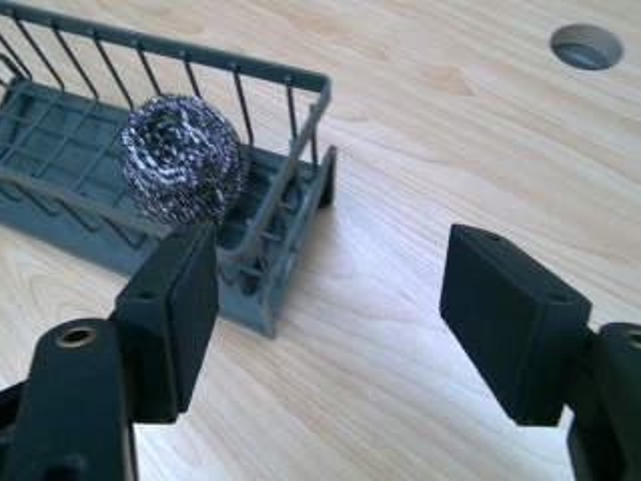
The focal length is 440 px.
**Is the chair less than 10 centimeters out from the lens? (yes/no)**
No chair visible.

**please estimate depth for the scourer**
Approximately 17.9 centimeters.

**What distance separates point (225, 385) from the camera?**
Approximately 22.9 centimeters.

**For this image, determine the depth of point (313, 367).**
Approximately 23.2 centimeters.

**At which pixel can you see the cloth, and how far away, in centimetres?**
Not in this picture.

